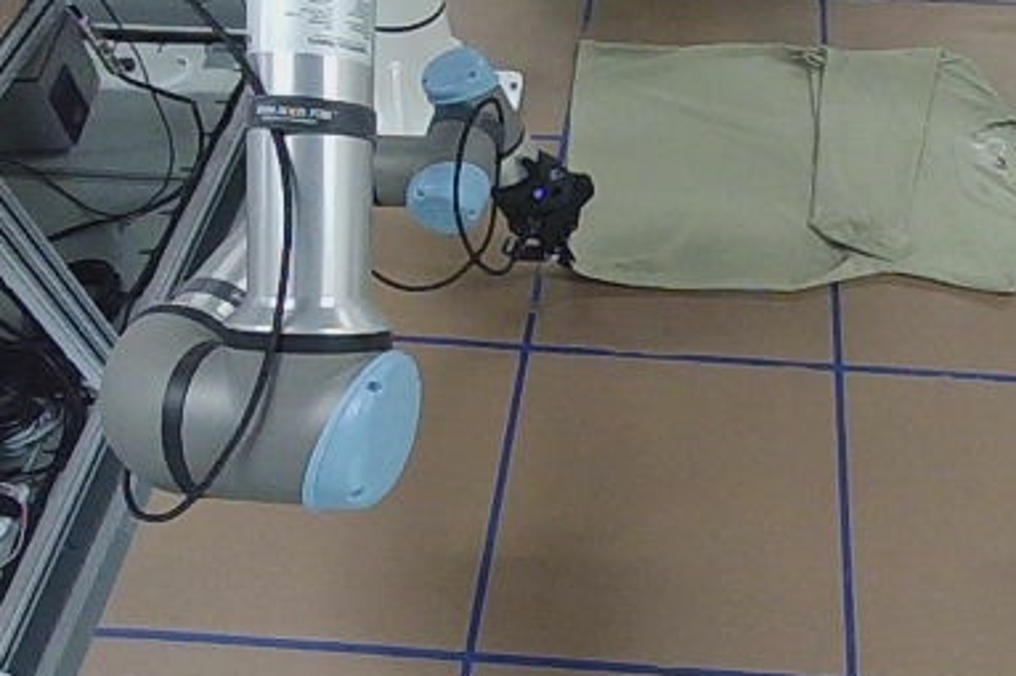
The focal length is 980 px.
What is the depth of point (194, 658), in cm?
102.4
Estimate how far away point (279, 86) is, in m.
0.650
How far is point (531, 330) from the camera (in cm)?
127.6
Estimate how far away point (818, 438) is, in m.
1.178
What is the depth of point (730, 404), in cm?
120.6
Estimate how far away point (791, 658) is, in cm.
102.4
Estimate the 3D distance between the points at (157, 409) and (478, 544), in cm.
47.6
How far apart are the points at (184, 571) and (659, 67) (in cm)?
101.2
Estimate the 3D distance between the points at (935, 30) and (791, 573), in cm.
103.1
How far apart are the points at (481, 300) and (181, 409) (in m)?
0.652
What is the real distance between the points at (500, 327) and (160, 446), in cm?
62.4
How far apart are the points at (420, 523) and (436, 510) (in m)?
0.023
